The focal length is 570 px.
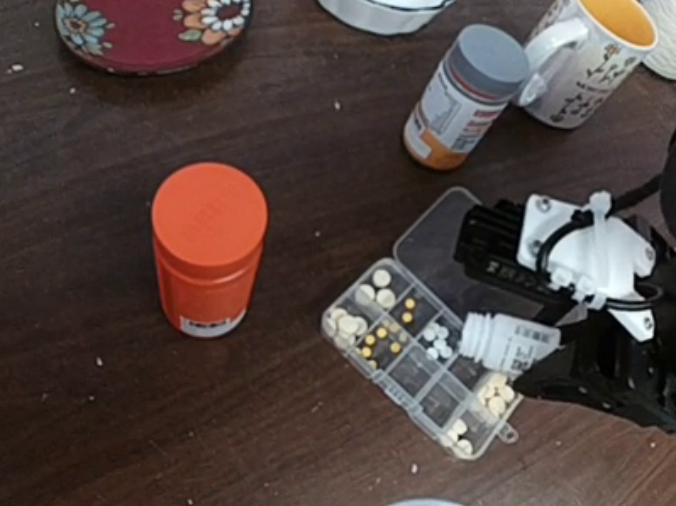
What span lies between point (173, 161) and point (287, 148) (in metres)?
0.08

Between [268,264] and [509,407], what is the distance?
17.9cm

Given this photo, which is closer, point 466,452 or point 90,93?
point 466,452

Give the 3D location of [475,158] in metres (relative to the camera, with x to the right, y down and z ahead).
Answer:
(0.108, -0.076, 0.440)

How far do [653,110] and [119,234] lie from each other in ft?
1.76

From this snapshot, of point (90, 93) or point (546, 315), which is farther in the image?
point (90, 93)

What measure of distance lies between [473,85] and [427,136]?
6.2 cm

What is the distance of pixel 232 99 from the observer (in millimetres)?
409

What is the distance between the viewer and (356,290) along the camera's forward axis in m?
0.36

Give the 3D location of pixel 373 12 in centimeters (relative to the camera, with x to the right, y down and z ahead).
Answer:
(2.5, -19.8, 44.1)

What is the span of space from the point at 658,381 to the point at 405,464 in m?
0.16

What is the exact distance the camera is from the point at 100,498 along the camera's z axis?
27.5 centimetres

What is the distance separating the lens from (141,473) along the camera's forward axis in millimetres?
287

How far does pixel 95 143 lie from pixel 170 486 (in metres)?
0.23

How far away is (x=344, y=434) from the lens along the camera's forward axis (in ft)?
1.06

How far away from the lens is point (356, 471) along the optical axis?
0.32 meters

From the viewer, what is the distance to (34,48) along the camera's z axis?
1.274ft

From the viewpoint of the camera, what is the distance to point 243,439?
1.014ft

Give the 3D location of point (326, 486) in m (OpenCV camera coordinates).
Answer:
(-0.009, 0.133, 0.307)

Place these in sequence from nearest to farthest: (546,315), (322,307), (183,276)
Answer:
(183,276) → (546,315) → (322,307)

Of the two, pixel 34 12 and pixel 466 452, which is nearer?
pixel 466 452

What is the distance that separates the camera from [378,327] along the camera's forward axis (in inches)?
13.90

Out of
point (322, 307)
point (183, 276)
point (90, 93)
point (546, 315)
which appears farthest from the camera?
point (90, 93)
